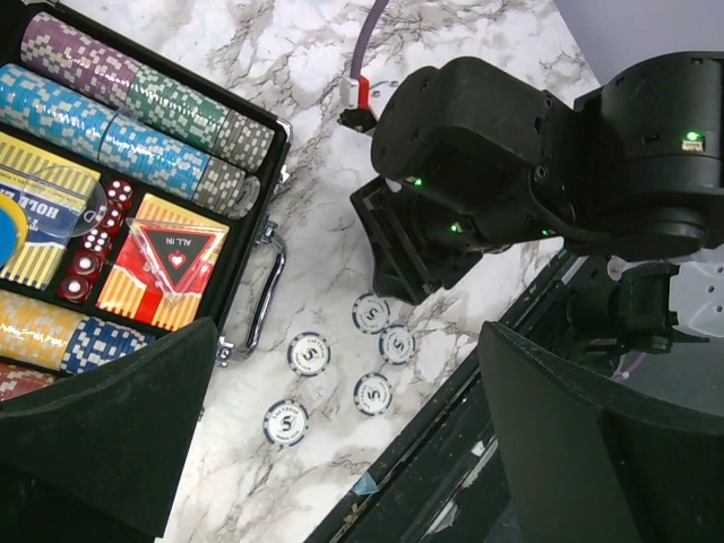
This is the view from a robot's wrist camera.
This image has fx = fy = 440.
In this picture, how far from the camera is the spot at pixel (226, 395)? (in centimetres) Format: JSON

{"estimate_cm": 36.8}

From the camera, how far is the spot at pixel (320, 369)? (in centimetres) Format: JSON

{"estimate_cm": 40.4}

Need depth of the spot at pixel (246, 229) from the camera. (in centimetres) Format: JSON

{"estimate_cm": 35.5}

How far away from the viewer does the spot at pixel (192, 85) sit? (in centimetres) Format: JSON

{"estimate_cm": 34.6}

what is distance of the spot at pixel (614, 25) to the camera
(in centimetres) Format: JSON

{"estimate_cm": 59.3}

Measure the spot at pixel (192, 85) to the spot at pixel (226, 395), straight line. (in centimetres) Format: JSON

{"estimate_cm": 25.1}

